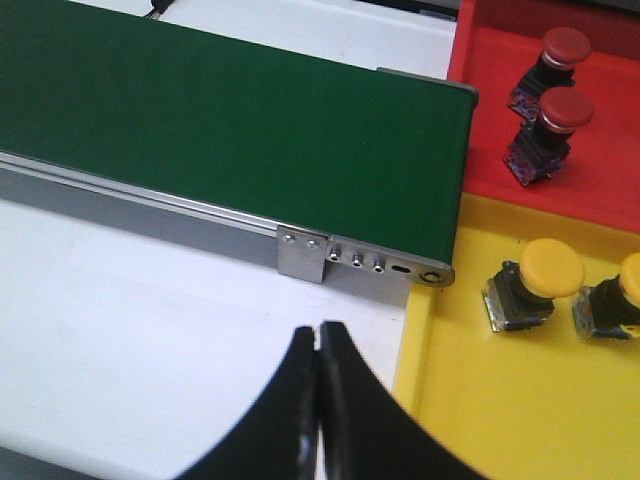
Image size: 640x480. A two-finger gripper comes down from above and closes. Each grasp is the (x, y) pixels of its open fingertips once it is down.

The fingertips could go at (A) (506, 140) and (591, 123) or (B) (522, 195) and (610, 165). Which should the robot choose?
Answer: A

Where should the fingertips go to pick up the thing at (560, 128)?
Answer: [[513, 115], [586, 152]]

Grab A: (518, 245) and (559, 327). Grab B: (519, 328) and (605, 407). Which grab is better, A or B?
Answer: A

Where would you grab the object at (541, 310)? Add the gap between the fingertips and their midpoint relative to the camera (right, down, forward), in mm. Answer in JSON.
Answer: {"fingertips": [[496, 253], [574, 320]], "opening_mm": 60, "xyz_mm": [137, 36, 314]}

